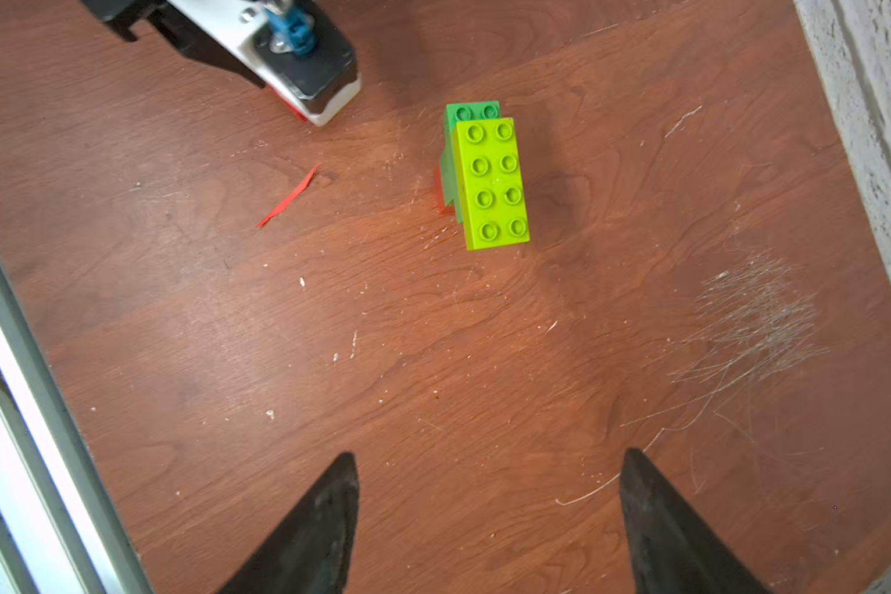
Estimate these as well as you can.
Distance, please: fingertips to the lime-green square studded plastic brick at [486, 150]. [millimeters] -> 150 millimetres.
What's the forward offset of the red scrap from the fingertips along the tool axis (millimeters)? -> 215 millimetres.
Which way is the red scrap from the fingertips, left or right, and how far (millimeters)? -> 141 millimetres to the left.
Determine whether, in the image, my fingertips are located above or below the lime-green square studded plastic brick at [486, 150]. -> Below.
